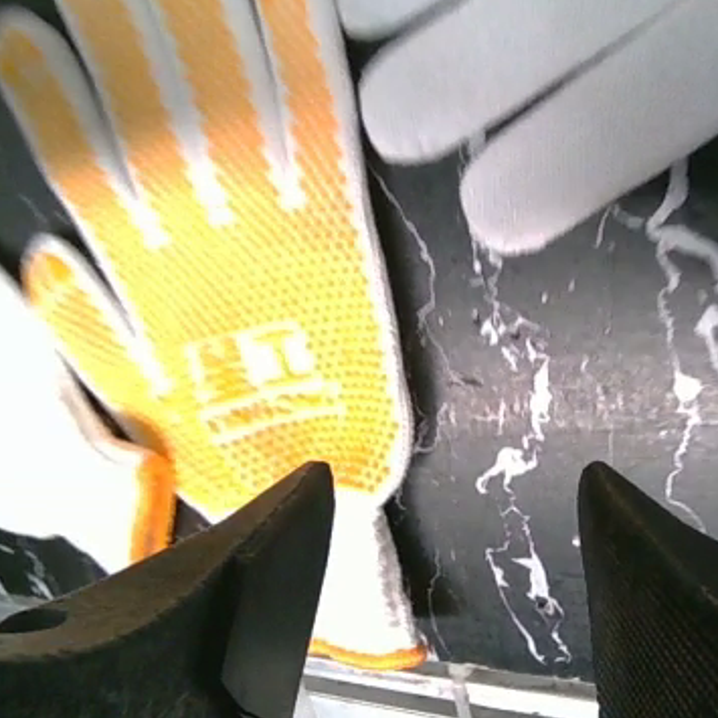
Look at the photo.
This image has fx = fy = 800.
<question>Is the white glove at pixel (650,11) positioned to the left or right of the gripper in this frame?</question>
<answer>right</answer>
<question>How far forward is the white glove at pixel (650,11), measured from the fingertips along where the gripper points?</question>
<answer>0.088 m</answer>
